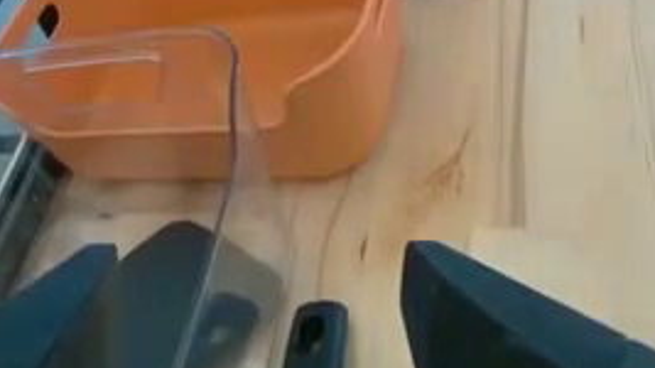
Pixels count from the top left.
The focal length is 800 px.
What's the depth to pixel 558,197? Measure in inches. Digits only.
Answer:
13.5
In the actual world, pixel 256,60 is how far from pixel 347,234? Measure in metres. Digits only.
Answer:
0.138
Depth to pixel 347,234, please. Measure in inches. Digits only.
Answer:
14.2
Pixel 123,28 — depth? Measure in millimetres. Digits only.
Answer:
477
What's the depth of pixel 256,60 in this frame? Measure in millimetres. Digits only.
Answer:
451
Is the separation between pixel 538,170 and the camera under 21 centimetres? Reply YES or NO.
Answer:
NO
